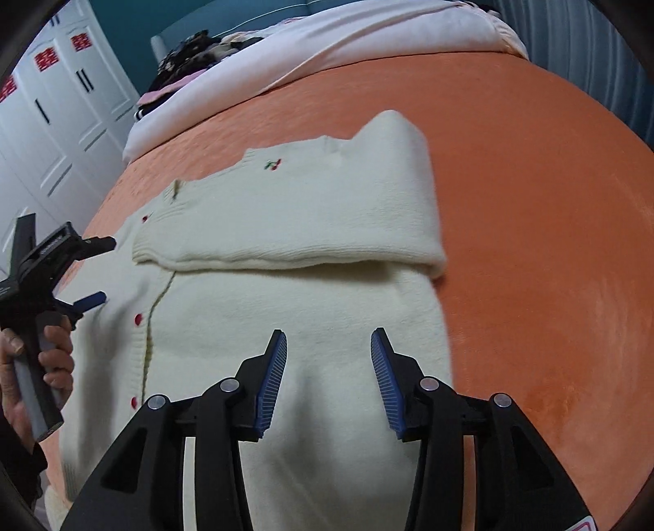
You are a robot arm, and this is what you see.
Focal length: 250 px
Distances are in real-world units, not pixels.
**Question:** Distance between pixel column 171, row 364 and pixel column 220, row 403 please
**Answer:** 143 mm

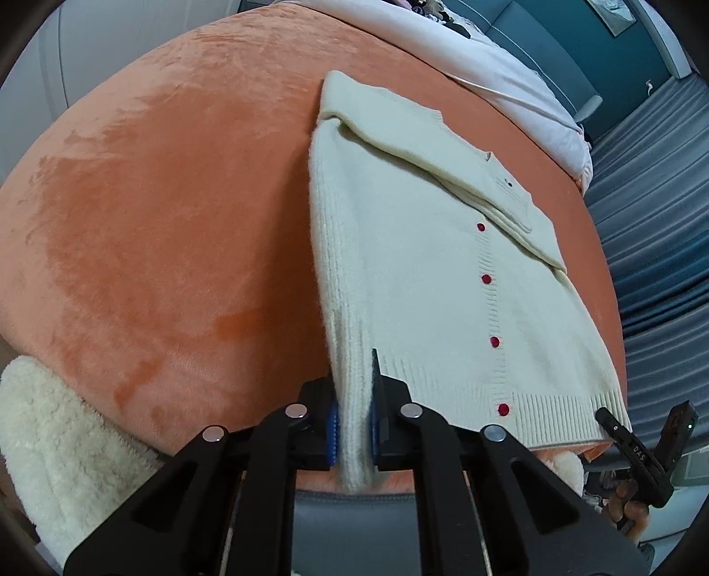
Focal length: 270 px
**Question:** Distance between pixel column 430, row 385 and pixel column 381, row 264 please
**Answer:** 99 mm

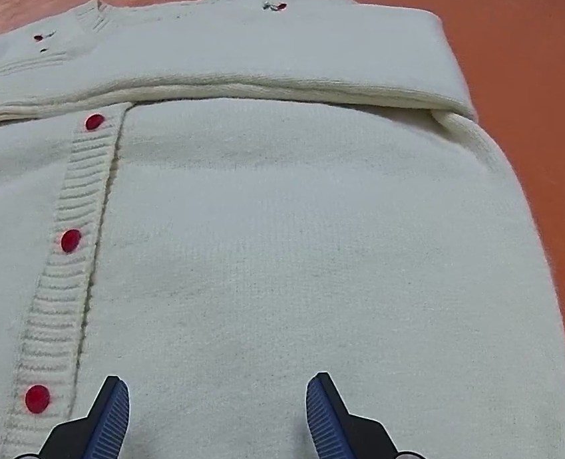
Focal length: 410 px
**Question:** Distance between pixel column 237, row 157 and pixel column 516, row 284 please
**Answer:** 160 mm

